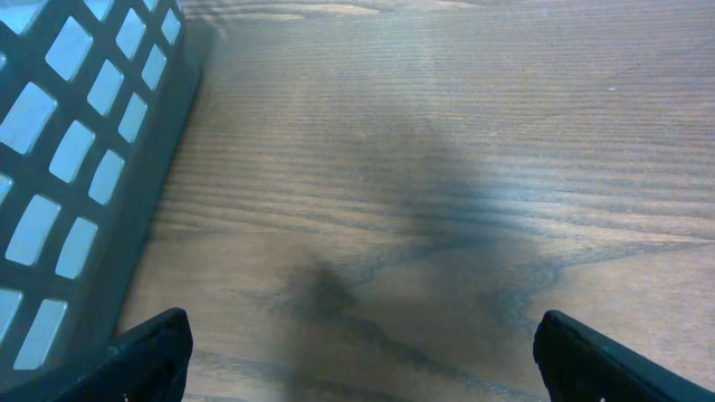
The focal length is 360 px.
The range offset of the spot at (539, 117) beyond the spot at (67, 172) is 61 millimeters.
